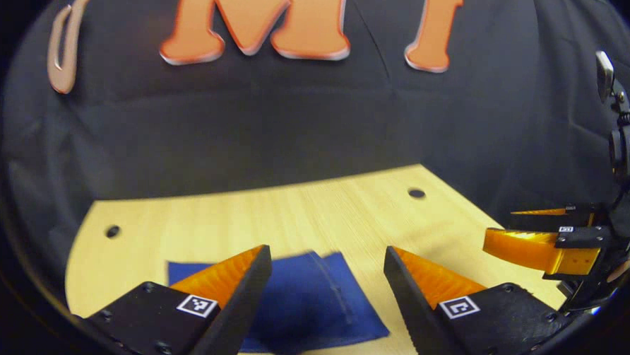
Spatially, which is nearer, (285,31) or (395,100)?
(285,31)

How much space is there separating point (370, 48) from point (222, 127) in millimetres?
386

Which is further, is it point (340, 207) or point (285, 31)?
point (340, 207)

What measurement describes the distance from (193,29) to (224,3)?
3.16 inches

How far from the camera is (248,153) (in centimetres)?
53.4

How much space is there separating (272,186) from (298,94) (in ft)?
0.990

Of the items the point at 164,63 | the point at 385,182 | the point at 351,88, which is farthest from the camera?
the point at 385,182

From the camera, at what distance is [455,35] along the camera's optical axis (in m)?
0.391

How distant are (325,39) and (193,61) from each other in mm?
268

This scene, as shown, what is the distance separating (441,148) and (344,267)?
526mm

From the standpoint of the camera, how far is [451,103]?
0.540 m

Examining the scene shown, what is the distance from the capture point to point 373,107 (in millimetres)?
515

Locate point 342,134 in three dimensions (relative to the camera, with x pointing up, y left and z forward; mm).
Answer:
(123, -71, 560)

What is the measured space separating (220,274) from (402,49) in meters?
0.558

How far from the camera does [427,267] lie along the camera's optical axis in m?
0.111

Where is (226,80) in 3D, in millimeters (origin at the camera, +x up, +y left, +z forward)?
(215, 183, 391)

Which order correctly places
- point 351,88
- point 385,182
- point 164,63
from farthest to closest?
point 385,182, point 351,88, point 164,63

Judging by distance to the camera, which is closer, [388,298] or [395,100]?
[388,298]

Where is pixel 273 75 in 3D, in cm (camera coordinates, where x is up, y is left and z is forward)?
(23.3, 8.7, 41.0)

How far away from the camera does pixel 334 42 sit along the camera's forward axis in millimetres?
380

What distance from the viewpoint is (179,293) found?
7.4 cm

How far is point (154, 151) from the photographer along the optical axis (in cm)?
45.2

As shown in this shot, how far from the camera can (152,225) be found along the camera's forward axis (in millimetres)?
490
